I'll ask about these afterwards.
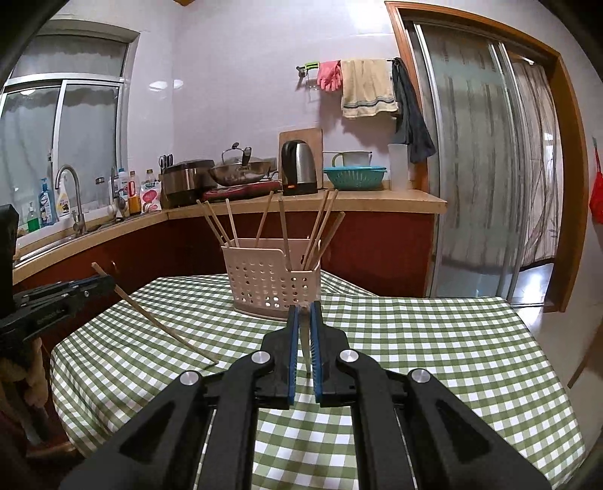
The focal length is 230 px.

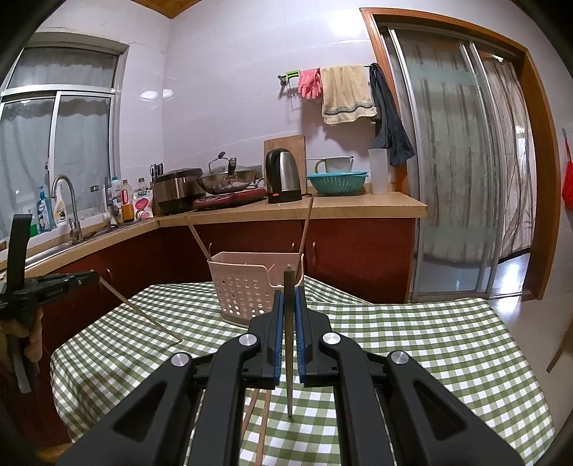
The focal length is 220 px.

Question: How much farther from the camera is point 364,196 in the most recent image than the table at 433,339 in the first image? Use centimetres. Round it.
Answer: 55cm.

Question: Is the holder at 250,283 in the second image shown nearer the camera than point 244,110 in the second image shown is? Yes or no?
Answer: Yes.

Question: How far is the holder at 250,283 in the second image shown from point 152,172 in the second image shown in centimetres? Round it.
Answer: Roughly 121cm.

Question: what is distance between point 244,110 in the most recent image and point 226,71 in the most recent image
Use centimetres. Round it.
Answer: Roughly 39cm.

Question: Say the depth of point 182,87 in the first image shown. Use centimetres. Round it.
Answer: Roughly 130cm.

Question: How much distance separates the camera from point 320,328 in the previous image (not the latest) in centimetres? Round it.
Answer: Roughly 10cm.

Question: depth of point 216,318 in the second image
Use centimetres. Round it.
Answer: Roughly 47cm.

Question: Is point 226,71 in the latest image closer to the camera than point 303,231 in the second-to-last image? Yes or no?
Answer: No.

